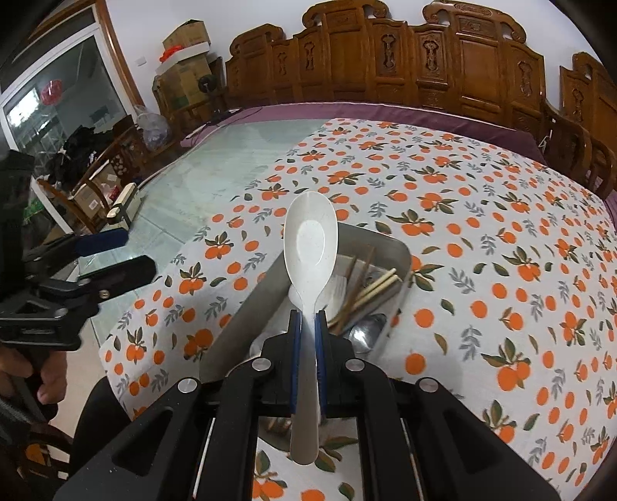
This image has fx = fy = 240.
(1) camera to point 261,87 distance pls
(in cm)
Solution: 133.2 cm
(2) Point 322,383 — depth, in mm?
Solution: 74 mm
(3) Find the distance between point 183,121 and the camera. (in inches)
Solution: 53.6 in
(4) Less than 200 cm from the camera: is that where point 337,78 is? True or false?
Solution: True
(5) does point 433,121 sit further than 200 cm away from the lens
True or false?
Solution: False
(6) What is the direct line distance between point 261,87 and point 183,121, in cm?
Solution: 62.5 cm
